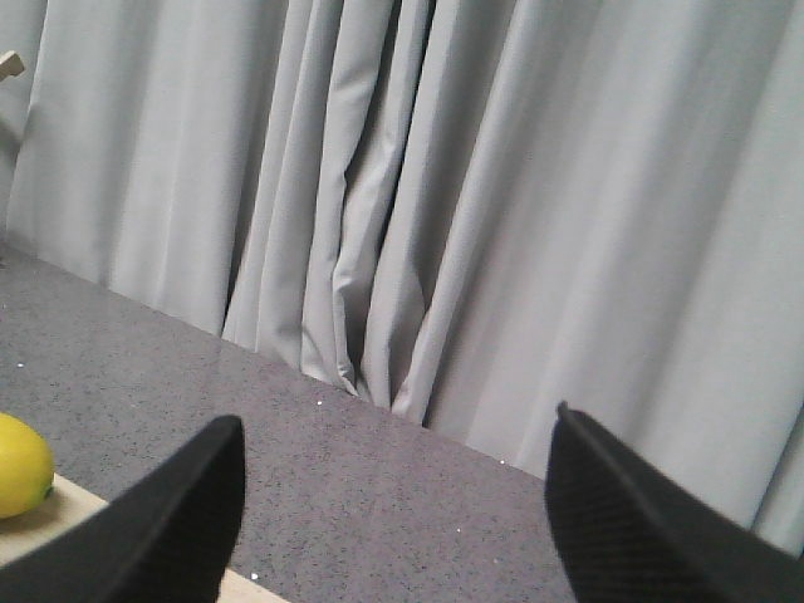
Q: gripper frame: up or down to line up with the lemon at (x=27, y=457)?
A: Down
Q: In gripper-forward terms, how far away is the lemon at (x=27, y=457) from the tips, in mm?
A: 234 mm
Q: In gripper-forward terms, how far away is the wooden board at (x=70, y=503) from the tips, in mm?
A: 259 mm
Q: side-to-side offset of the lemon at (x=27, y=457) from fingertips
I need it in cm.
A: 24 cm to the left
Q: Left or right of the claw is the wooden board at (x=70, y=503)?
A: Left
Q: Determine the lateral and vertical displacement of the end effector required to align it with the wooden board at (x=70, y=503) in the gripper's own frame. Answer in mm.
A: 232 mm to the left, 223 mm down
